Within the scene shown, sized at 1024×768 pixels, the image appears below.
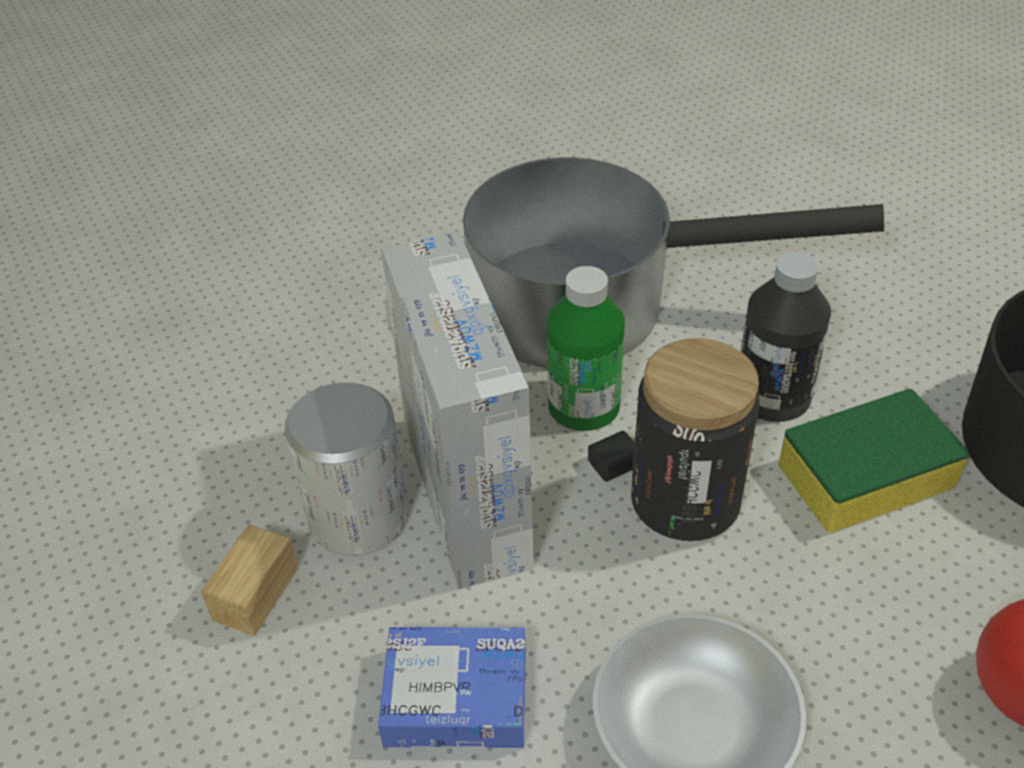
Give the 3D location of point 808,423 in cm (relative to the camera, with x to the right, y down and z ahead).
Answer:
(22.0, 2.9, 85.9)

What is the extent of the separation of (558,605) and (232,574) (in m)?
0.223

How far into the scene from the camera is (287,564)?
0.810 meters

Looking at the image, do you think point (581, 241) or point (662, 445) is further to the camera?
point (581, 241)

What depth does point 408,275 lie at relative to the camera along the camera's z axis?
0.765 metres

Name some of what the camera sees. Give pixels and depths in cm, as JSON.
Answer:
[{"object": "box", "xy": [454, 688], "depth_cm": 72.8}, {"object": "bowl", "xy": [698, 698], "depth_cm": 74.5}]

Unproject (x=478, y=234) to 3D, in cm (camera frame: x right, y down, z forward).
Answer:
(-2.9, -12.9, 100.5)

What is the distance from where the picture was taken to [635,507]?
2.776 ft

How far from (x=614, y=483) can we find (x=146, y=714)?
0.366 meters

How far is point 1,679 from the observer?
0.774m

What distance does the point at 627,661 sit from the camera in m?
0.751

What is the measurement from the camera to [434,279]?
76.1 cm

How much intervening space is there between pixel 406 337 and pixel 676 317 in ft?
1.062

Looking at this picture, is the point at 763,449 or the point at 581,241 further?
the point at 581,241

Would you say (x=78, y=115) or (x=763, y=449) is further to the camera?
(x=78, y=115)

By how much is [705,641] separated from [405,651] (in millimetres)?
196

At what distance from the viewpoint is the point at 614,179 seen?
1009 millimetres

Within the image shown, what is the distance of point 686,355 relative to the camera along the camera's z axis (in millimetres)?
780
